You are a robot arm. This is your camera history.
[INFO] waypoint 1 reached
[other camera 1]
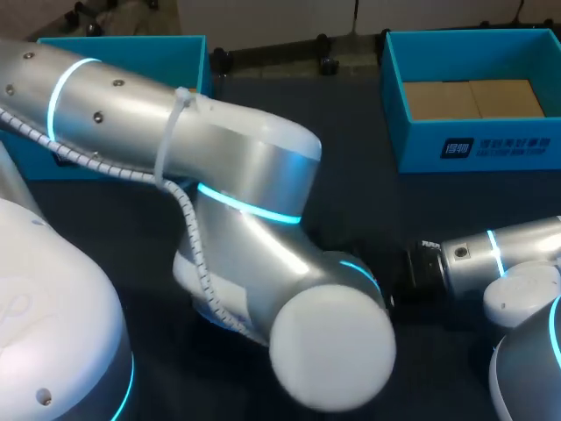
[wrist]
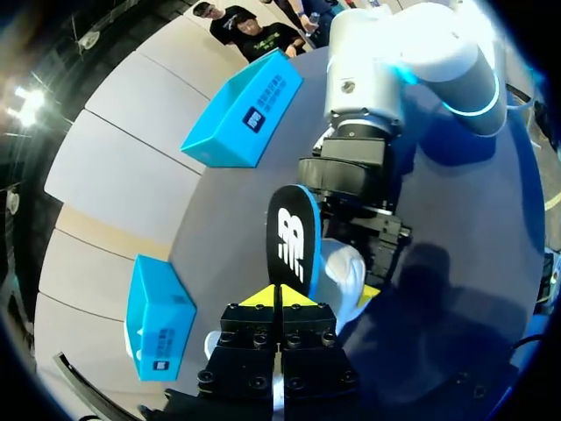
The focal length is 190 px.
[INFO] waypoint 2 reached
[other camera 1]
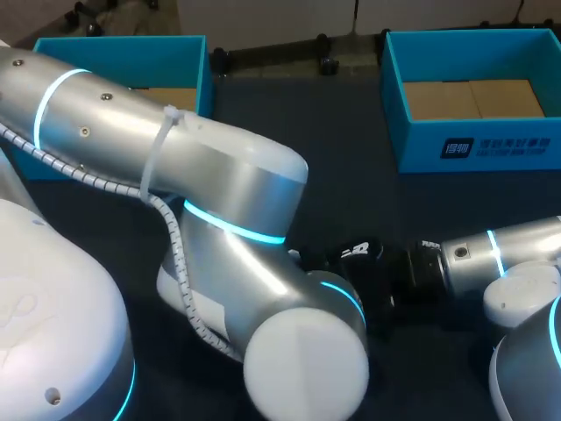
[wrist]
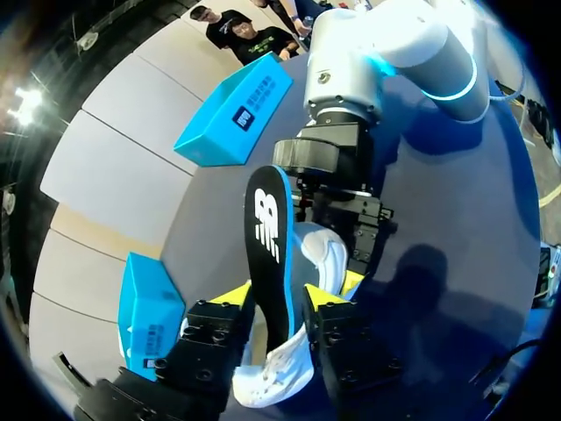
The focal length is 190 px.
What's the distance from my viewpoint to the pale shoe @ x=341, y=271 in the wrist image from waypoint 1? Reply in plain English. I'd estimate 0.15 m.
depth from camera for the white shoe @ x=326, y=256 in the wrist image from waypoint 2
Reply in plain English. Its depth is about 0.15 m.
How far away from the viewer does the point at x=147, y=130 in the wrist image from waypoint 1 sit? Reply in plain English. 1.28 m.
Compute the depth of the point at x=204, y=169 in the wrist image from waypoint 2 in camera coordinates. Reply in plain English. Its depth is about 0.63 m.
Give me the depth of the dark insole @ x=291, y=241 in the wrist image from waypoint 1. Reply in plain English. Roughly 0.15 m from the viewpoint.
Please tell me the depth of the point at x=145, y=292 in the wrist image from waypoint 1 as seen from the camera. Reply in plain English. It's roughly 0.35 m from the lens.
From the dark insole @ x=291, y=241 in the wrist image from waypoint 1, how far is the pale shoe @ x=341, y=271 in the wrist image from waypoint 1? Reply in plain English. Around 0.05 m.
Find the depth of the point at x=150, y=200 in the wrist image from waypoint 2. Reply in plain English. About 1.46 m from the camera.
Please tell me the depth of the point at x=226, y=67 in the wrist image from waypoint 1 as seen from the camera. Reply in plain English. The camera is 1.70 m from the point at x=226, y=67 in the wrist image from waypoint 1.
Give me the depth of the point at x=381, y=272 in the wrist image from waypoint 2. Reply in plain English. 0.20 m, roughly.
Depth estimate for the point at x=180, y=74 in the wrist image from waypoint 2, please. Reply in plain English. Around 1.37 m.
